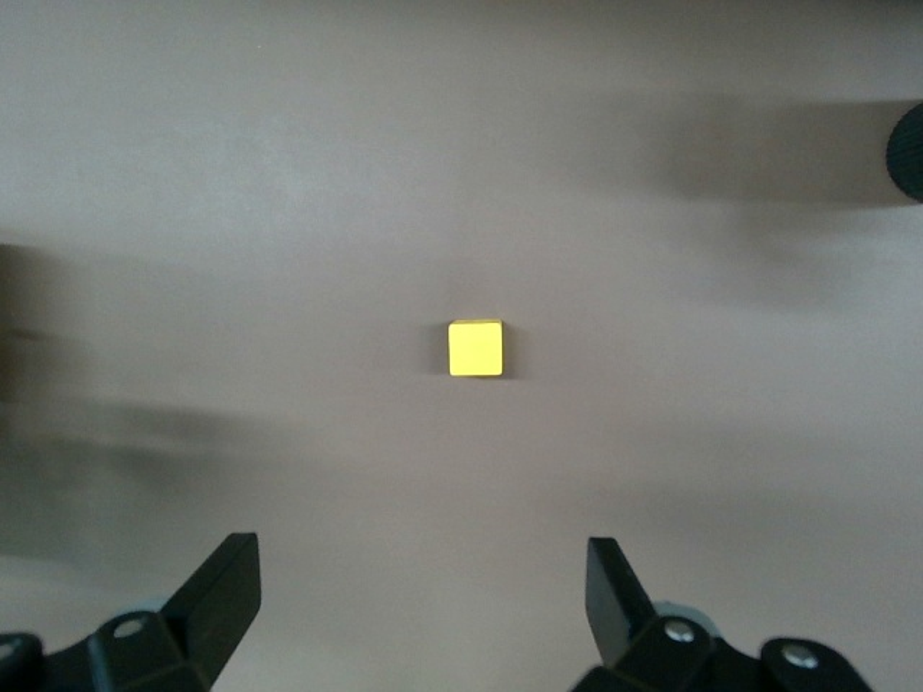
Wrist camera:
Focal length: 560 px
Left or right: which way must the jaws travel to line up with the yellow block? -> Right.
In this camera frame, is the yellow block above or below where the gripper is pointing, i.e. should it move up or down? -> Up.
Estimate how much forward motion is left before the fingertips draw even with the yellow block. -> 0.372 metres.
